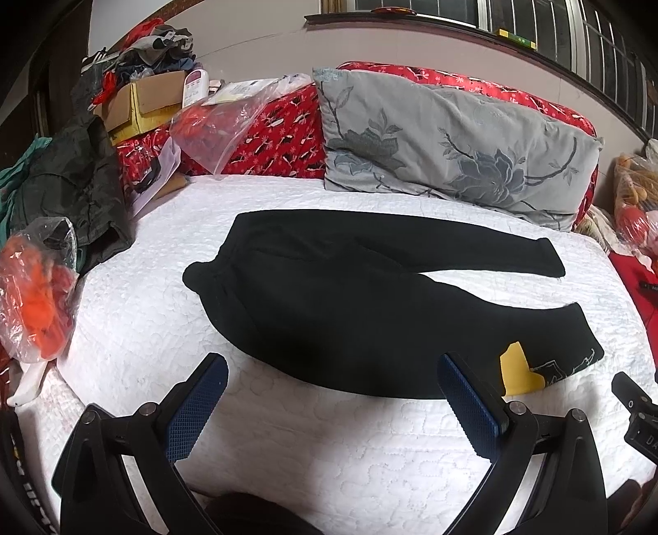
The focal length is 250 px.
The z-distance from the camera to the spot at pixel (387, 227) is 36.2 cm.
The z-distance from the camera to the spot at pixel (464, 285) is 27.6 cm.
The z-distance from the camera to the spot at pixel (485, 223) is 40.4 cm.
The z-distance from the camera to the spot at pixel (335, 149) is 50.9 cm.
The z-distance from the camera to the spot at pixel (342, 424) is 17.2 cm.
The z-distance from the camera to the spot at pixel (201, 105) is 59.1 cm.
